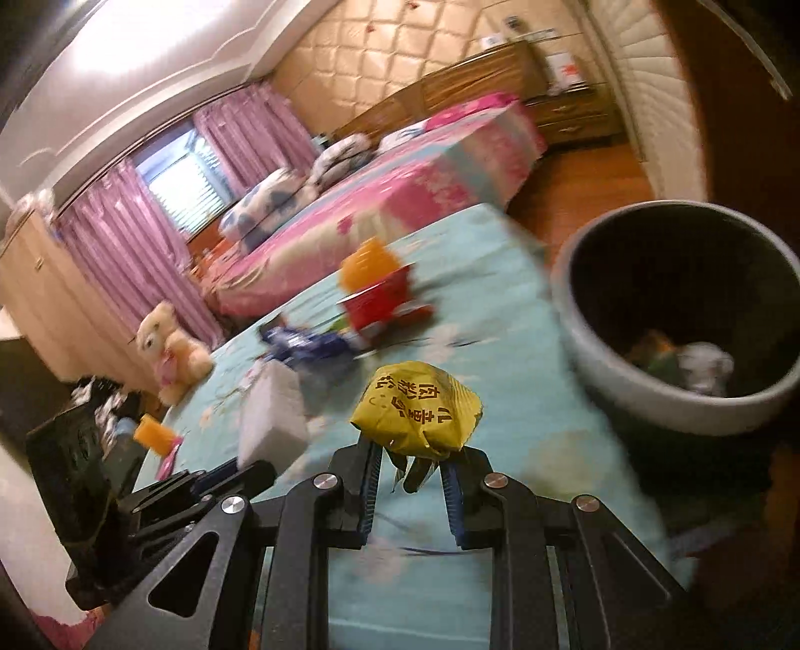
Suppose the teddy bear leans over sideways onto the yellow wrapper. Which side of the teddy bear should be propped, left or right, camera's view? right
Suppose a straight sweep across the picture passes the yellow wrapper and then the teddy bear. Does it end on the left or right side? left
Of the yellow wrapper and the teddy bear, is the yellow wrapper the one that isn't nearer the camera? no
